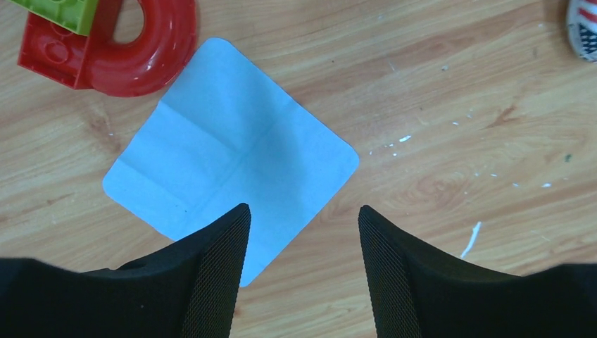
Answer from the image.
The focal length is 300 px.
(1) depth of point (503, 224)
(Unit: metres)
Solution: 0.247 metres
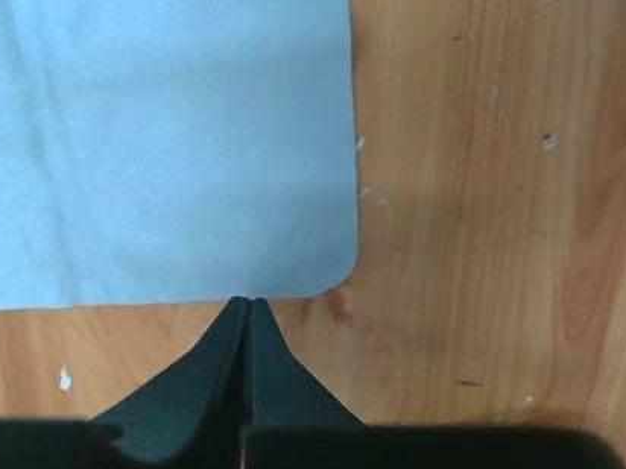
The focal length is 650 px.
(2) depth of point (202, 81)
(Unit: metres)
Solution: 0.133 metres
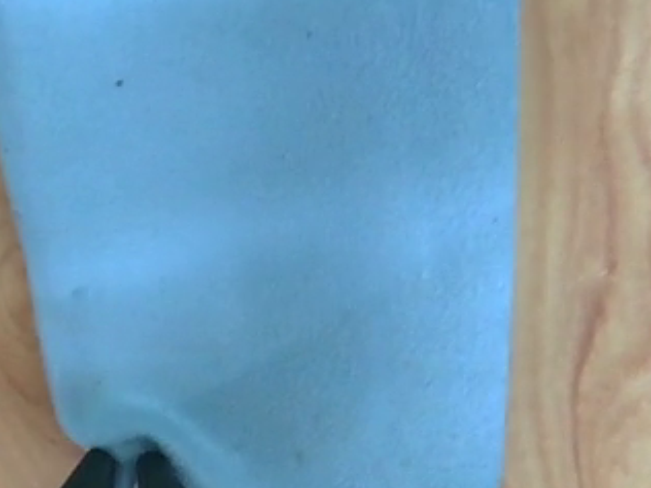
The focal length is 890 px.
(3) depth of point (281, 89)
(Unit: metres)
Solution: 0.117 metres
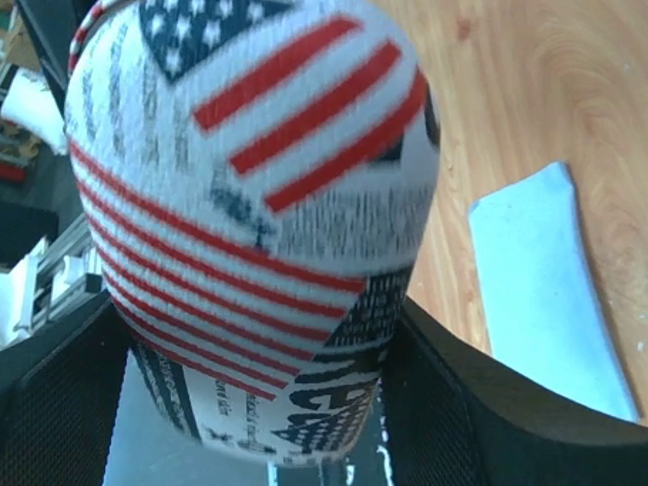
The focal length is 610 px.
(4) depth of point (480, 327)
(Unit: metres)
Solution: 0.373 metres
